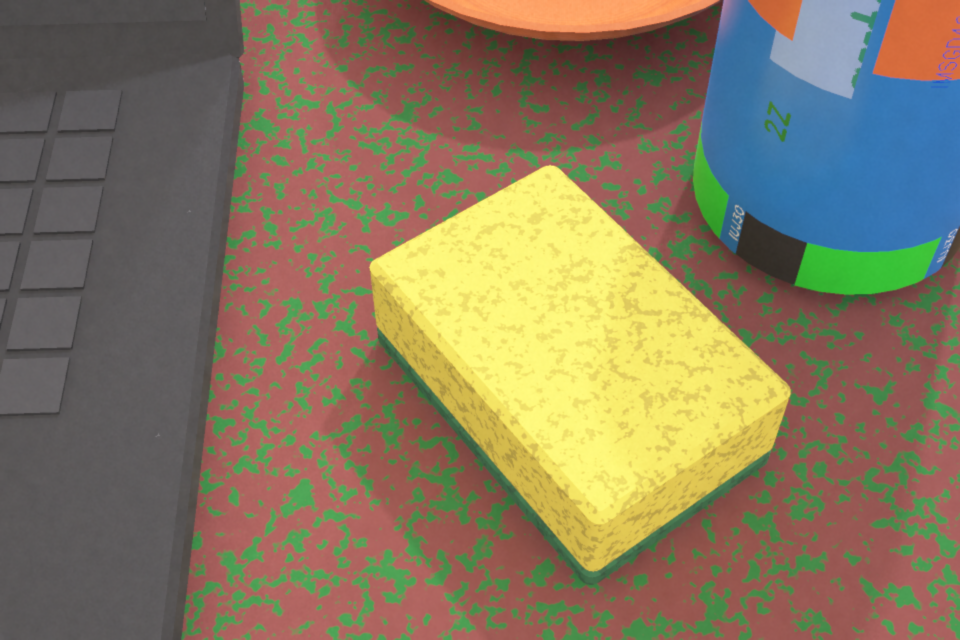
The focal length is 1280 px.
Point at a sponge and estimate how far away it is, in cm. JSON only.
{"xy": [576, 369], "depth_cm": 28.8}
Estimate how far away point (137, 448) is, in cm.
30.0
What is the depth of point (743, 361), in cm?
28.9
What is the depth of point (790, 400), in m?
0.32
